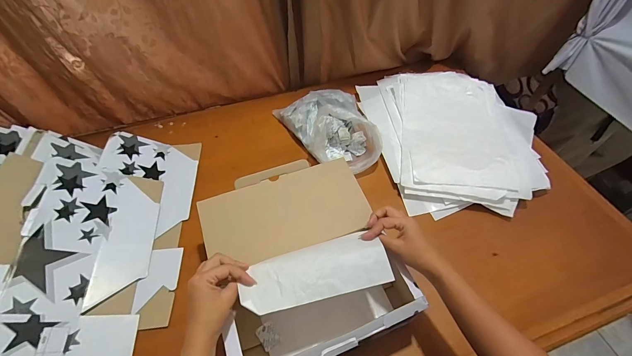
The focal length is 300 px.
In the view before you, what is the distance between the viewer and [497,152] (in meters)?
0.681

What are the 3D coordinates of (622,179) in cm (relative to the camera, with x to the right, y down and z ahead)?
(117.0, 0.7, 114.1)

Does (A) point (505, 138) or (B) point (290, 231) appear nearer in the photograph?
(B) point (290, 231)

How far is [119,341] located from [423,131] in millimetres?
725

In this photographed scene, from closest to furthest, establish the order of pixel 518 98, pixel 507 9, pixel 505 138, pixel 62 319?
pixel 62 319 → pixel 505 138 → pixel 507 9 → pixel 518 98

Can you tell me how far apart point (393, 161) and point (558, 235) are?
346mm

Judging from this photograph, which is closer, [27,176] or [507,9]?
[27,176]

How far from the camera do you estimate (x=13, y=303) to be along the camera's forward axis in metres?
0.429

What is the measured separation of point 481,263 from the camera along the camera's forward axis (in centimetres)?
57.3

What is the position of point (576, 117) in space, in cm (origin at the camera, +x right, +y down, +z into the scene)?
(83.9, -19.5, 96.1)

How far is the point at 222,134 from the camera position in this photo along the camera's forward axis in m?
0.758

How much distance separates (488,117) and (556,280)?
39.9cm

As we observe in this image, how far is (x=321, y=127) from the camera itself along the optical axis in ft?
2.162

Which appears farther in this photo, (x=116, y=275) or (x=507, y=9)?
(x=507, y=9)

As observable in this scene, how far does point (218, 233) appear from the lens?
488 millimetres

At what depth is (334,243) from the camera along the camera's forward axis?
0.451m

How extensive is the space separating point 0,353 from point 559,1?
1.327m

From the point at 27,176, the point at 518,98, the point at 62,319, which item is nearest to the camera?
the point at 62,319

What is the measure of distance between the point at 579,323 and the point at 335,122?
0.599m

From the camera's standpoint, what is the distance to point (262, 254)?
0.488 metres

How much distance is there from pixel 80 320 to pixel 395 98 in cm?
79.6

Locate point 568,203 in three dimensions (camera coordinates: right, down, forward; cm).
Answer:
(53.3, 5.4, 62.9)

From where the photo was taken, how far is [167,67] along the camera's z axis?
2.258 feet
